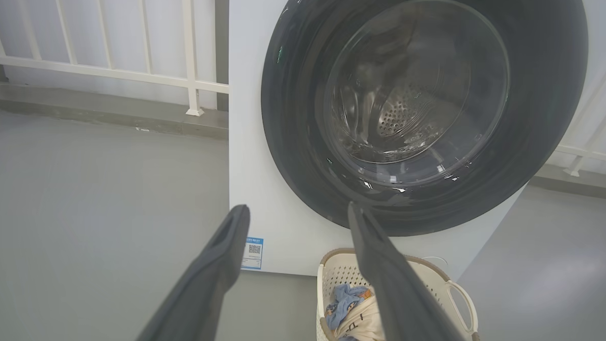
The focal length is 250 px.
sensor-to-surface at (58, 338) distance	43.8 centimetres
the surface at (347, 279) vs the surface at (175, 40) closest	the surface at (347, 279)
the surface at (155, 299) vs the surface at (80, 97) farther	the surface at (80, 97)
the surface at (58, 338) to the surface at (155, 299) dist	17.5 centimetres
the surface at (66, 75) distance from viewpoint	131.5 centimetres
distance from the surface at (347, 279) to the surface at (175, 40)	129.6 centimetres
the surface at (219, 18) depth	116.5 centimetres
